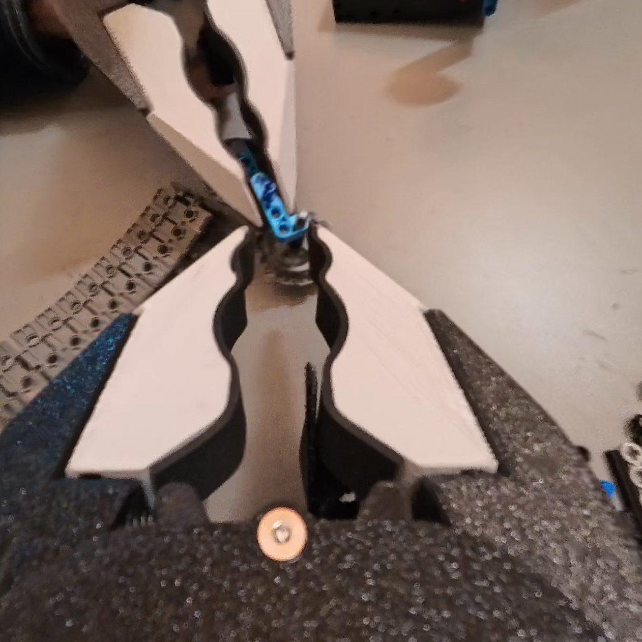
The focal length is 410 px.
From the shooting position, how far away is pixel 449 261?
8.08 inches

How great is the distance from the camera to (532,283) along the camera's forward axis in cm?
19.9

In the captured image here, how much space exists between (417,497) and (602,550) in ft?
0.076

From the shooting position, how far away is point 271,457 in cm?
18.1

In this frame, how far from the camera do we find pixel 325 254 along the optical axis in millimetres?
116

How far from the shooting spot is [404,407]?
0.250 feet

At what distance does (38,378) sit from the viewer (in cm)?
17.5

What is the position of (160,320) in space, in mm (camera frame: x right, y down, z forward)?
(-37, -1, 90)

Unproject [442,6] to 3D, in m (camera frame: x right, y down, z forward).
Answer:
(0.077, -0.204, 0.249)

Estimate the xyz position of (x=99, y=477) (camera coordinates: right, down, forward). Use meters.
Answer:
(-0.034, 0.023, 0.063)

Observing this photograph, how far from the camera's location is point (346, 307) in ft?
0.320

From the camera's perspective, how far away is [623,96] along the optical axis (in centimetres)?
23.0

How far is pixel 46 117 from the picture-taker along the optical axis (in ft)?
0.860
